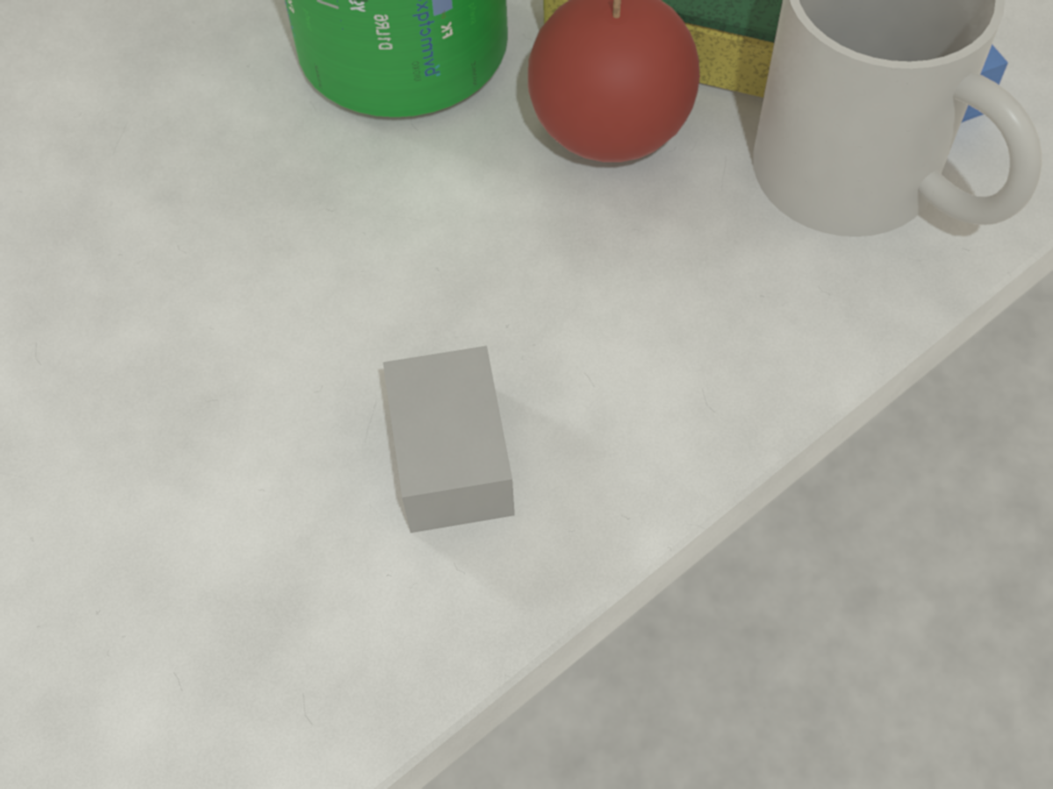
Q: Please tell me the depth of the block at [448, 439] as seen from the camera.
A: 412 mm or so.
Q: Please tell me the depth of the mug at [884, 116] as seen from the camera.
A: 428 mm or so.
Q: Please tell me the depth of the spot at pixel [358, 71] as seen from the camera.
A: 491 mm or so.
